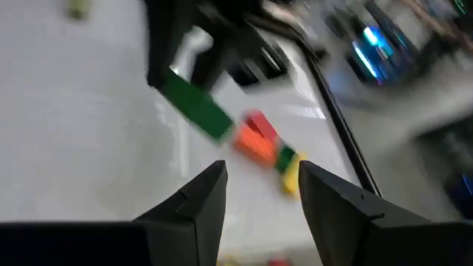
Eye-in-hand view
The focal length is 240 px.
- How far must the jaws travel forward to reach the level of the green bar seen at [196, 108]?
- 24 millimetres.
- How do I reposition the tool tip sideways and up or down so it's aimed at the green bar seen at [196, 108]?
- Left 31 millimetres; up 24 millimetres.
